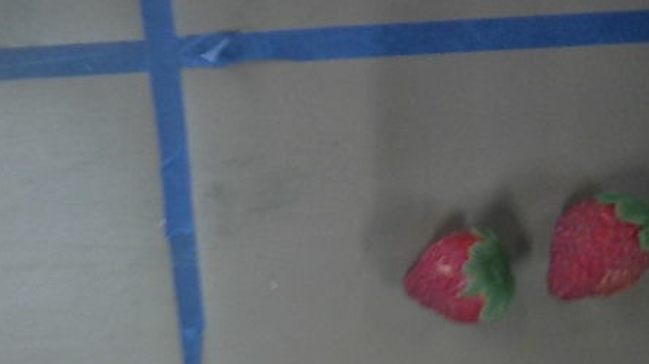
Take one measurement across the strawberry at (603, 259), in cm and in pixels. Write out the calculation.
Physical size ~ 3.2 cm
Endpoints: (603, 195), (603, 295)
Apparent size = 295 - 195 = 100 px
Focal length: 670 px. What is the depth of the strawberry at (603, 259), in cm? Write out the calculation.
Distance = focal length * physical size / apparent size = 670 * 3.2 / 100 = 21.4 cm
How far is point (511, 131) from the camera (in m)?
0.222
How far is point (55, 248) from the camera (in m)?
0.239
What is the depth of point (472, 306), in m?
0.216
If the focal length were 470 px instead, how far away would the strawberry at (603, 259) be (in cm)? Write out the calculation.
Distance = focal length * physical size / apparent size = 470 * 3.2 / 100 = 15.0 cm
